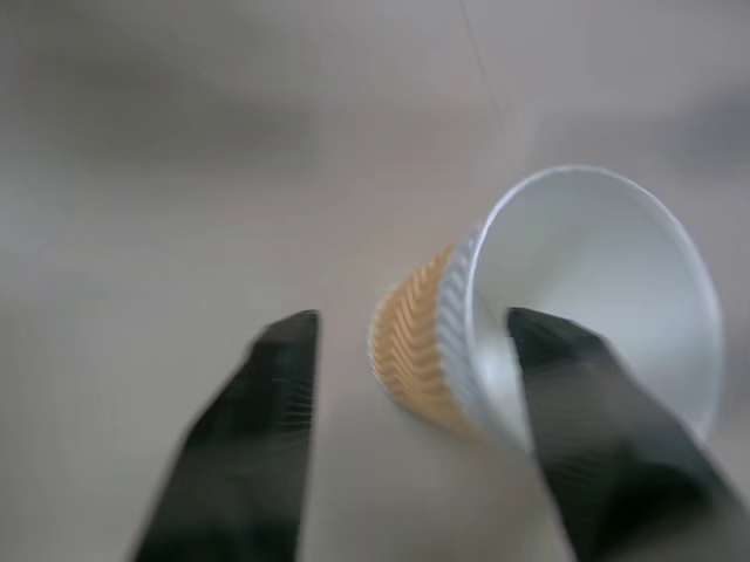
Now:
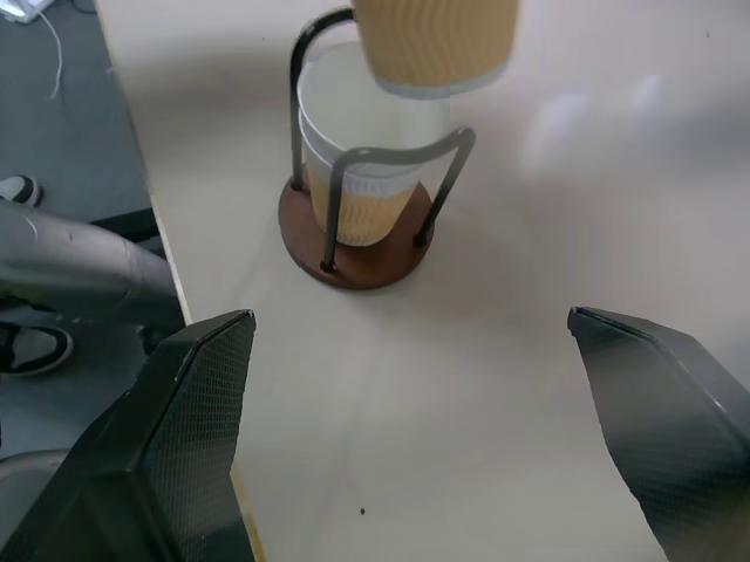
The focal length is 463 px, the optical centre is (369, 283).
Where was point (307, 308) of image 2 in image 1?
out of view
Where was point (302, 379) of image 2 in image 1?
out of view
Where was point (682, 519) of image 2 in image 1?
on the gripper
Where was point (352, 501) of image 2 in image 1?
out of view
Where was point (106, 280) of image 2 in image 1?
out of view
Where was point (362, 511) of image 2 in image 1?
out of view
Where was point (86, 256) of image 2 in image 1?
out of view
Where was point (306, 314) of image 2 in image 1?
out of view
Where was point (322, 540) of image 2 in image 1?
out of view
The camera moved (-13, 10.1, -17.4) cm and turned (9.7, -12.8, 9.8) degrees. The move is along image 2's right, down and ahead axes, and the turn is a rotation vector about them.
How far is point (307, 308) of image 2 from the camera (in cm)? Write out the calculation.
Match in image 1: out of view, so can't triangulate
Depth by eye ~ 28.8 cm
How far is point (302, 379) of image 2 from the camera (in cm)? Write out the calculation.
Match in image 1: out of view, so can't triangulate
Depth by eye ~ 27.1 cm
